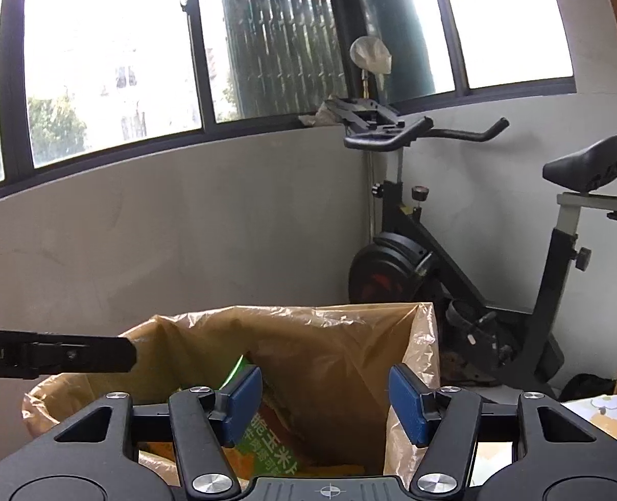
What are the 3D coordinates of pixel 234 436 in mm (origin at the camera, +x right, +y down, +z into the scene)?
(-20, 49, 91)

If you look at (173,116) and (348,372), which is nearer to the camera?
(348,372)

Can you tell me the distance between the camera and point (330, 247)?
5.087ft

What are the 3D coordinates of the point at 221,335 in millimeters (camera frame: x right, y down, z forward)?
(-85, 81, 356)

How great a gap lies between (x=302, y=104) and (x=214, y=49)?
0.476 metres

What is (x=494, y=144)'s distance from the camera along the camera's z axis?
1110 mm

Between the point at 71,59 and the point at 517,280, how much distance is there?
5.841 feet

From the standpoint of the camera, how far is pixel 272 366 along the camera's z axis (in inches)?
13.39

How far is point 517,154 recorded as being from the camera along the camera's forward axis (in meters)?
1.045

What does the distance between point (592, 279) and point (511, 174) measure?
42.0 cm

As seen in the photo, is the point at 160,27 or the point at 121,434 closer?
the point at 121,434

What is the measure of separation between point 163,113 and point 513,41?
129.8 centimetres

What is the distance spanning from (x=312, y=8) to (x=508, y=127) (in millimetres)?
1209

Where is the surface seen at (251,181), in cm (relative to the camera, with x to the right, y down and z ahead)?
(-20.4, -24.8, 134.7)

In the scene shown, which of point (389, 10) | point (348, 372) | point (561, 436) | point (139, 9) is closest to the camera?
point (561, 436)

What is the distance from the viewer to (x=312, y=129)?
1.457 meters

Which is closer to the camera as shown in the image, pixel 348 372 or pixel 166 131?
pixel 348 372

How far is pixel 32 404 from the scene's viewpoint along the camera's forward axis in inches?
8.71

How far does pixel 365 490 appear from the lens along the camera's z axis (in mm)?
53

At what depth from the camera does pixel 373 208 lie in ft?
5.312

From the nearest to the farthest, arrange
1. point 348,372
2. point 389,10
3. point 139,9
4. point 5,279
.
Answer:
point 348,372 → point 5,279 → point 139,9 → point 389,10

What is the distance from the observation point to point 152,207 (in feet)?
3.831

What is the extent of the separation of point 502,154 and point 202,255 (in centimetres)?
105.3
